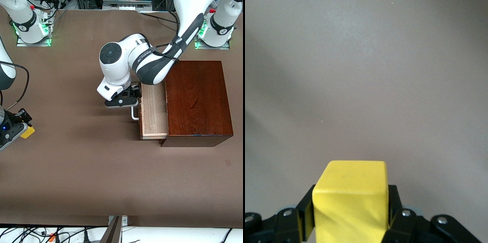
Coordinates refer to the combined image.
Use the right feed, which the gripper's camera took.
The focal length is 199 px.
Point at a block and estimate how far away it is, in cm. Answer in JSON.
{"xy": [351, 202], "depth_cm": 12.6}
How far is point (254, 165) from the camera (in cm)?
42.7
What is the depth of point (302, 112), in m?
0.399
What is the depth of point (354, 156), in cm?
39.6
